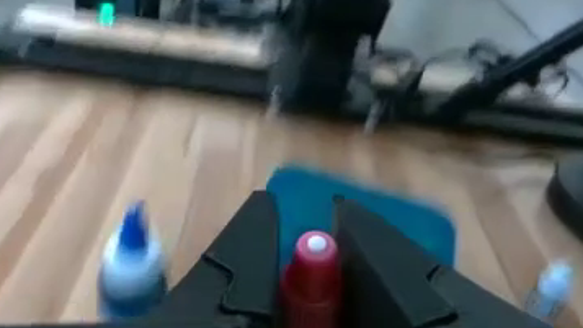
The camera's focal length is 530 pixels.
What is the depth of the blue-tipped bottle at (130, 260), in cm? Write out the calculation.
Physical size ≈ 2.8 cm
Edges: (102, 260), (164, 260)
Apparent size = 164 − 102 = 62 px
Depth = focal length × physical size ÷ apparent size = 530 × 2.8 ÷ 62 = 23.9 cm
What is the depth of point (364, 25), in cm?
52.6
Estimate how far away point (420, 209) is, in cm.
34.7
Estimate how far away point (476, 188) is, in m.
0.507
